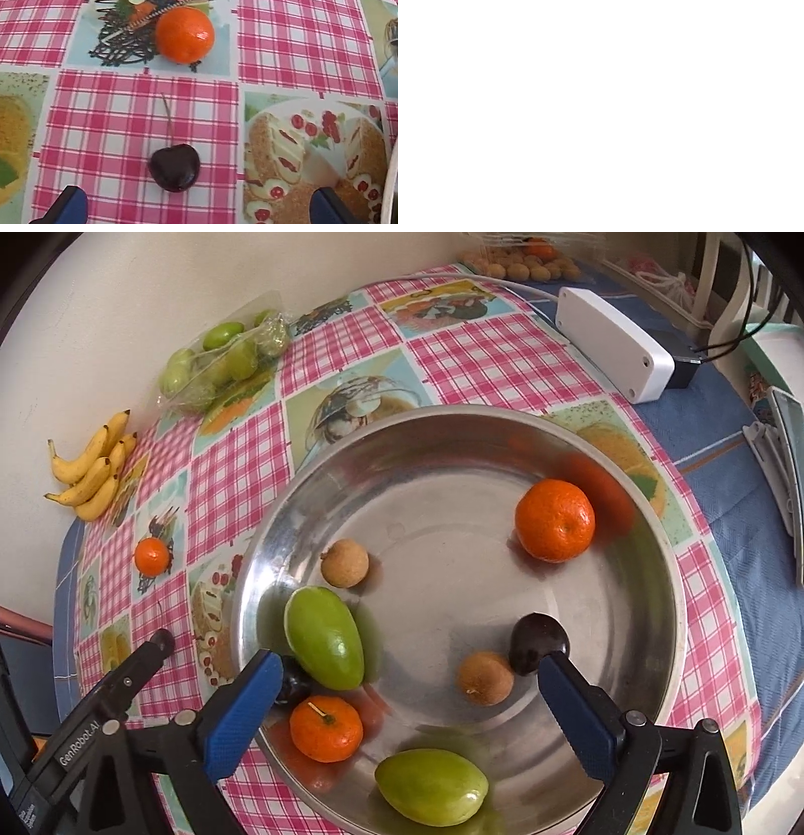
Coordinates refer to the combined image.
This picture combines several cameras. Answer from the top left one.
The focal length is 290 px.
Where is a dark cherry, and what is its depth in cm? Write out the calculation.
Location: (175, 168)
Edge pixels: (151, 177), (200, 160)
Size in the image = √((200 − 151)² + (177 − 160)²) = 52 px
Real size ≈ 2.7 cm
Distance from the camera = focal length × real size ÷ size in the image = 290 × 2.7 ÷ 52 = 15.1 cm
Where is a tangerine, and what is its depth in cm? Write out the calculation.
Location: (185, 35)
Edge pixels: (153, 34), (215, 34)
Size in the image = 215 − 153 = 62 px
Real size ≈ 3.8 cm
Distance from the camera = focal length × real size ÷ size in the image = 290 × 3.8 ÷ 62 = 17.8 cm
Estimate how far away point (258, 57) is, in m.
0.204
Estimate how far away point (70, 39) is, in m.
0.195
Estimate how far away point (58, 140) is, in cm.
16.7
